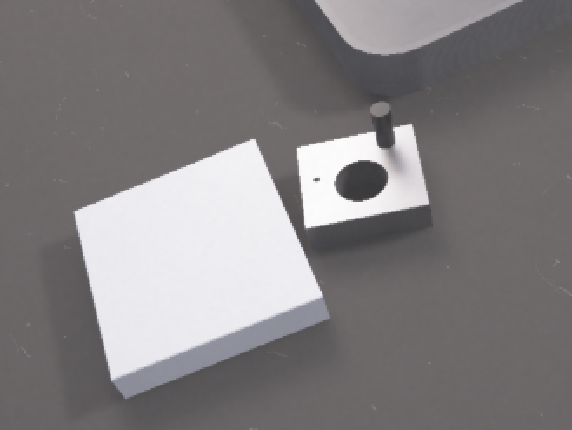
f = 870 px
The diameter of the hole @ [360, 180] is 3.5 centimeters.
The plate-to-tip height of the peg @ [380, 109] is 3.0 centimeters.
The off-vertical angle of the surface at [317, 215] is 89°.
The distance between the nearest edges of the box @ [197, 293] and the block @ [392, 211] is 0.7 centimeters.
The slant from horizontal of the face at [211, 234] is 0°.
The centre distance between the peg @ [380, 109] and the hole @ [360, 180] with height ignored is 3.6 centimeters.
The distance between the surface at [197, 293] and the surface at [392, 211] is 13.2 centimeters.
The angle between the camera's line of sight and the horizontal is 49°.
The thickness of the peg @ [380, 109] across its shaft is 1.3 centimeters.
